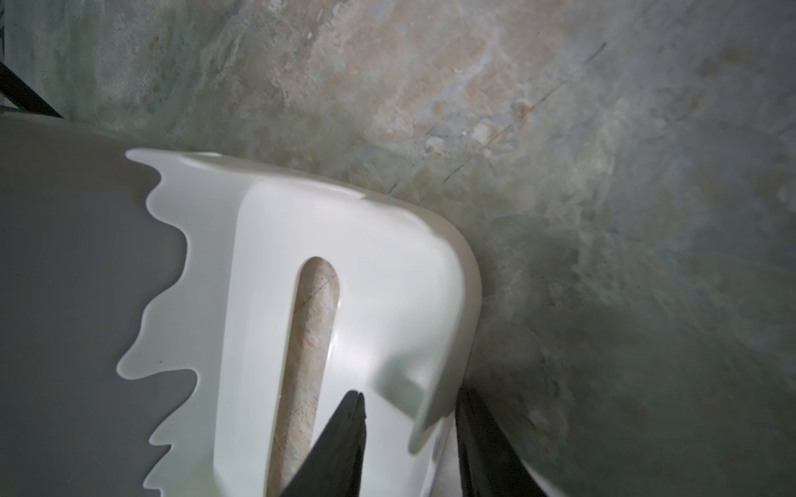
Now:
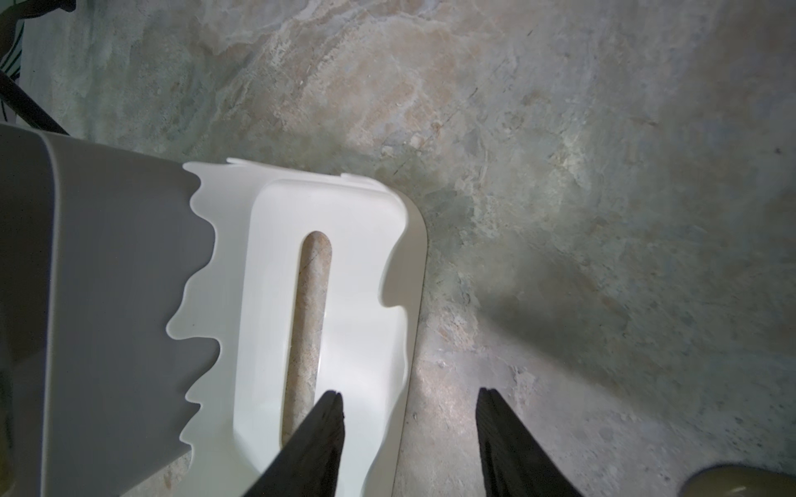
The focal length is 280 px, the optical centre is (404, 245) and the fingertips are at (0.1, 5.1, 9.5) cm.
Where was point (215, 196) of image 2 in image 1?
[182, 196]
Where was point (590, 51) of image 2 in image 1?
out of view
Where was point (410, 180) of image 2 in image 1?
[470, 193]
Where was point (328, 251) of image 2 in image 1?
[337, 284]
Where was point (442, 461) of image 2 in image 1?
out of view
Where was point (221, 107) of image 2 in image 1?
[207, 70]
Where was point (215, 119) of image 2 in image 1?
[200, 88]
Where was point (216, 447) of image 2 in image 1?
[194, 490]
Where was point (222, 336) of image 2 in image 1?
[200, 367]
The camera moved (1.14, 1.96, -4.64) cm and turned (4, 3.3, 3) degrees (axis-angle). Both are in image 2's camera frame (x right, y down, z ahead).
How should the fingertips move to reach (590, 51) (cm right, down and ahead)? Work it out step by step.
Match in image 1: out of view, so can't triangulate
Depth by eye ≈ 10.4 cm
Right of the camera ≈ 6.9 cm
Down from the camera ≈ -6.7 cm
From the fingertips = (right, down, depth) − fingertips = (6.9, -6.7, 10.4) − (0.1, 5.1, 9.5) = (6.8, -11.8, 0.9) cm
Would the fingertips close on that exact spot? no
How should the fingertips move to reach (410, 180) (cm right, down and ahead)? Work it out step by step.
Match in image 1: (470, 193)
Lens distortion: small
With the camera's turn undone = (470, 193) rotated by (-4, -3.3, -3) degrees = (450, 211)
Shift in x = 450 − 410 = 40 px
Pixels from centre = 450 − 404 = 46 px
Depth = (focal length × move right − pixels from centre × move ahead) / shift = (280 × 1.14 − 46 × (-4.64)) / 40 = (319.2 − (-213.44)) / 40 = 532.64 / 40 = 13.3 cm
Right of the camera ≈ 0.3 cm
Down from the camera ≈ -2.9 cm
From the fingertips = (right, down, depth) − fingertips = (0.3, -2.9, 13.3) − (0.1, 5.1, 9.5) = (0.2, -8.0, 3.8) cm
Would the fingertips close on that exact spot? no
